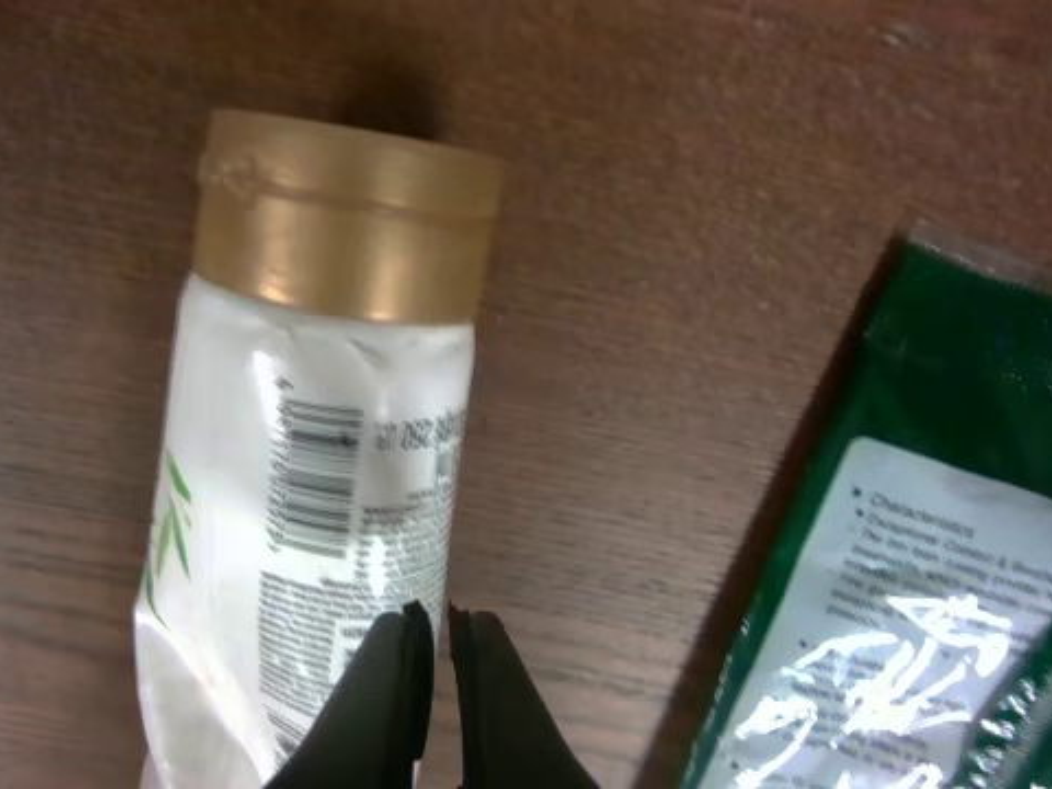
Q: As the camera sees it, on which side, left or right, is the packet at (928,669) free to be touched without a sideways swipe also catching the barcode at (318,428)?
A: Right.
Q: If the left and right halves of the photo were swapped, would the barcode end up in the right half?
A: Yes.
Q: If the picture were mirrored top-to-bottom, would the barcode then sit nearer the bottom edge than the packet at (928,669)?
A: Yes.
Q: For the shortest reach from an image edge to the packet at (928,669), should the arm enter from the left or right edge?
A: Right.
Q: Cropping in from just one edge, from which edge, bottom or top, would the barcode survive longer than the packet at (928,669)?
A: Bottom.
